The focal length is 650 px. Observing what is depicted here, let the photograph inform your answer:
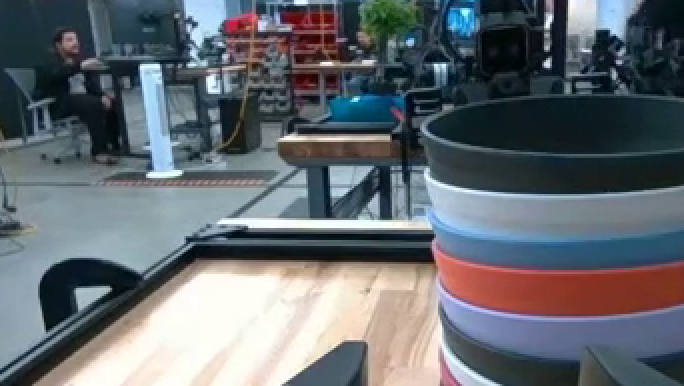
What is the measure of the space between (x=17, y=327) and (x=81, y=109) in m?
2.90

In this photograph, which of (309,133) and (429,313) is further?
(309,133)

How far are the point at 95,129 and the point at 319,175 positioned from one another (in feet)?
13.11

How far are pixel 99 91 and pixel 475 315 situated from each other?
17.882 feet

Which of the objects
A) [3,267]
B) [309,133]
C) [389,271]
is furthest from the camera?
[3,267]

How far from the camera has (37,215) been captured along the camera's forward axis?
4058 mm

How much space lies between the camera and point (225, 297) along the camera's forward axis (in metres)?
0.69

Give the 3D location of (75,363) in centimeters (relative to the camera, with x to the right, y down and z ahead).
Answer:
(-22.0, 14.2, 55.5)

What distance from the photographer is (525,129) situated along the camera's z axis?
13.26 inches

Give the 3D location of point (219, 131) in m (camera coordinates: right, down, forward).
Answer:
(-0.985, -0.491, 5.579)

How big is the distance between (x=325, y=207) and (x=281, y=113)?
3655mm

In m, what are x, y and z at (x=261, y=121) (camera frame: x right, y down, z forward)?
(-0.641, -0.574, 5.544)

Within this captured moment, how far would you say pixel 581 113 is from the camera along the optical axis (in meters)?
0.34

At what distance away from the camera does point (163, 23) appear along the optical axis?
4.99 m

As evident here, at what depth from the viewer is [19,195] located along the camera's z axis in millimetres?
4621

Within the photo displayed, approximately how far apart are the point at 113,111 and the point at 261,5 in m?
1.41

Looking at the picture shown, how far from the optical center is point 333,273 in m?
0.74

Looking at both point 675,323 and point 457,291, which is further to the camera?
point 457,291

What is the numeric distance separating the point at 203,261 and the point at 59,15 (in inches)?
202.63

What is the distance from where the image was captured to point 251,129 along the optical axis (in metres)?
5.47

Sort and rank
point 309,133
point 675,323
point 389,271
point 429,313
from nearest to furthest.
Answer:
point 675,323 → point 429,313 → point 389,271 → point 309,133

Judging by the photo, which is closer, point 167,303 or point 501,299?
point 501,299

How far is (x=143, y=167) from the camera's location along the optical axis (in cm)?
533.4
